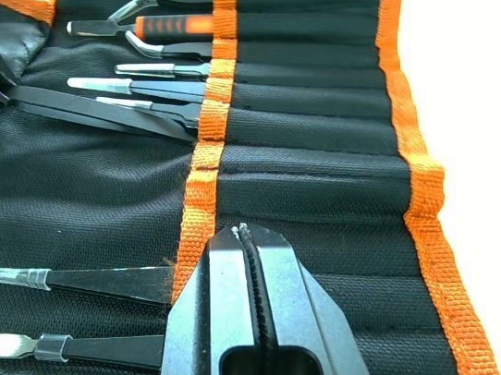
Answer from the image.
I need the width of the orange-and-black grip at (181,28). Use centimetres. 1.1 centimetres
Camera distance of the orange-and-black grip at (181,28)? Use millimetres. 159 millimetres
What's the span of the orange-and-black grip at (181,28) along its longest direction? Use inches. 1.3 inches
